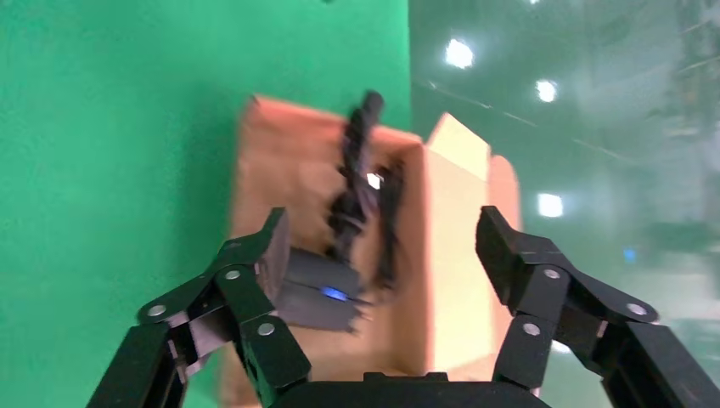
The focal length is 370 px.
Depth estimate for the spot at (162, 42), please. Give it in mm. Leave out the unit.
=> 295
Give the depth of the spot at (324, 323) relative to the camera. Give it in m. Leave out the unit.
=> 0.293
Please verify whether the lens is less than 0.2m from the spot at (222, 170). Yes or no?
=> no
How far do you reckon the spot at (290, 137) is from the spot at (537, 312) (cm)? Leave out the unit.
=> 28.5
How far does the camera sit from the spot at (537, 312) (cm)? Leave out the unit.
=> 9.1
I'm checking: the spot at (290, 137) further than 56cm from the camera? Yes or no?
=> no
